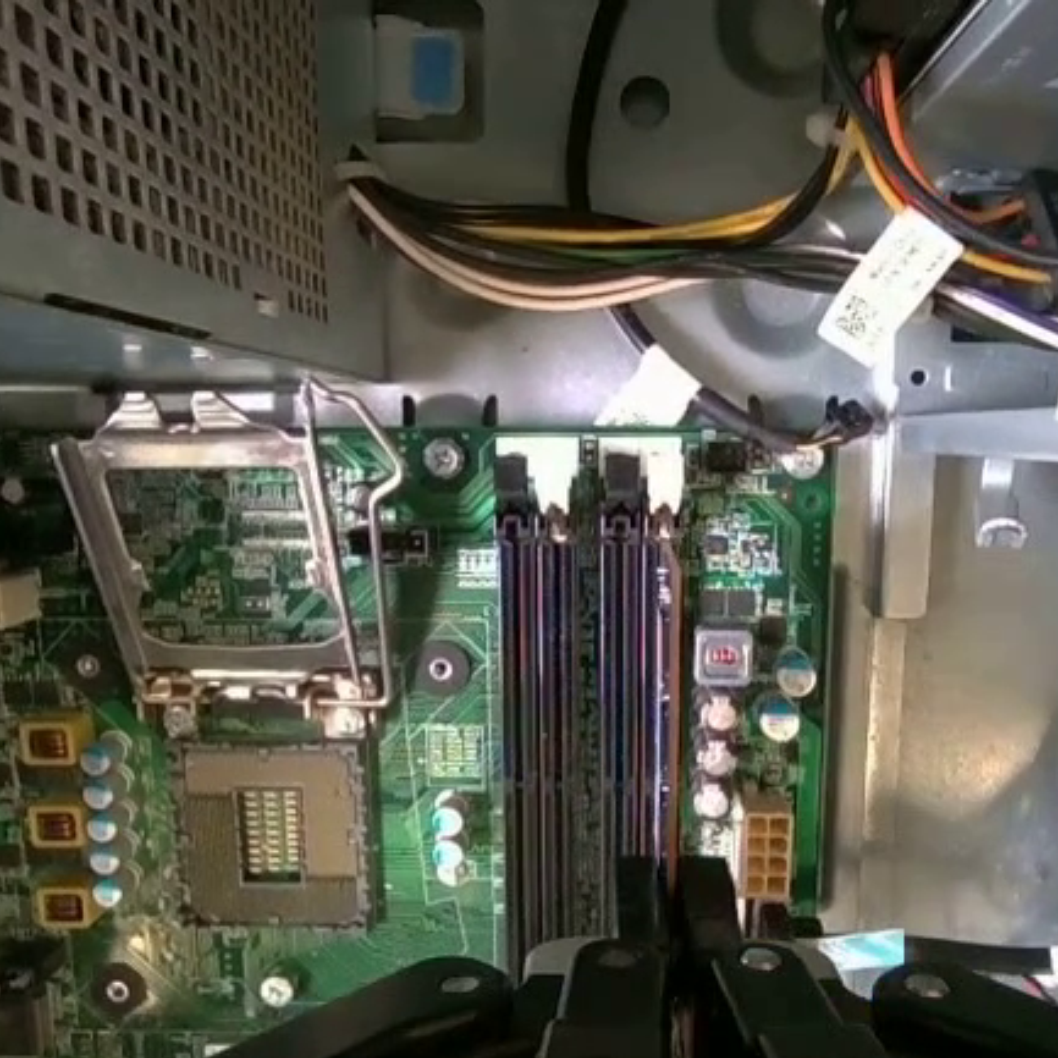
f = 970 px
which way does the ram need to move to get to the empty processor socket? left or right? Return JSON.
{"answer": "left"}
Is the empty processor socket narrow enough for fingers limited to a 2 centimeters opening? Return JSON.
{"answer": false}
